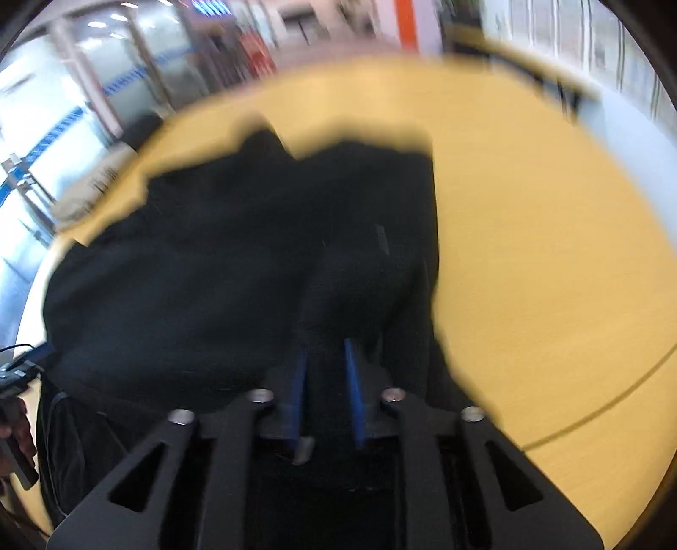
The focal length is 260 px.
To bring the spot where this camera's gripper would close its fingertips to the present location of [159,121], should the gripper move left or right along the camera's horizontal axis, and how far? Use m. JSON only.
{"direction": "left", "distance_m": 0.465}

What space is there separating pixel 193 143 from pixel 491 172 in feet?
1.27

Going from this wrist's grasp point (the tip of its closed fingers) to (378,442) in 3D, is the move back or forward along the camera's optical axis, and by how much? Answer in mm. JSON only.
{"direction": "back", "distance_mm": 66}

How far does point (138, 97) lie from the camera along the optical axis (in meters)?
1.57

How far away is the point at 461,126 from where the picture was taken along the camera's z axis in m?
0.20

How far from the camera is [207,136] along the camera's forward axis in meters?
0.32

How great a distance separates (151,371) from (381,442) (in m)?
0.14

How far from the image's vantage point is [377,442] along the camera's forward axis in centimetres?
6.3

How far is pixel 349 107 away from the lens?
0.26 metres

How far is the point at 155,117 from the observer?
0.51 m

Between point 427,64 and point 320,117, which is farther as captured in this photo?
point 427,64

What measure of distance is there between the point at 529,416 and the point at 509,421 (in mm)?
12

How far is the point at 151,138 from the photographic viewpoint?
0.46 meters

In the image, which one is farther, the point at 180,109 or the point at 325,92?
the point at 180,109

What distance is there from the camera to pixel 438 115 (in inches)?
8.72

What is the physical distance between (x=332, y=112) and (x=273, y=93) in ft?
0.64

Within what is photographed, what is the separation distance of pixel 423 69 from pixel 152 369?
0.56m

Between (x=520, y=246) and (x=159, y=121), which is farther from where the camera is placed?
(x=159, y=121)

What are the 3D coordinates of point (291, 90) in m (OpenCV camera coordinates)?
(-0.058, -0.311, 0.349)

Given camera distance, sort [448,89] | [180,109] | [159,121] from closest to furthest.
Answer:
[448,89], [159,121], [180,109]

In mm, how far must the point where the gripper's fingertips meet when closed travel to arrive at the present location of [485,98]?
374

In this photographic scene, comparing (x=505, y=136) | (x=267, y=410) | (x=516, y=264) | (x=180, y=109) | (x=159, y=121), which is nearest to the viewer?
(x=267, y=410)

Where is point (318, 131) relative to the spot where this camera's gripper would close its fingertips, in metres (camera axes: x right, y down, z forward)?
(-0.009, -0.186, 0.108)

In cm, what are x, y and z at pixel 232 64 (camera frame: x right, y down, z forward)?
(-140.9, -318.4, 270.0)

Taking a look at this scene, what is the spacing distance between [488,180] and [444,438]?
0.582ft

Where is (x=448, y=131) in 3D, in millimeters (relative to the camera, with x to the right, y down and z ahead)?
(118, -141, 201)

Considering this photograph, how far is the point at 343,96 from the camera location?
0.941ft
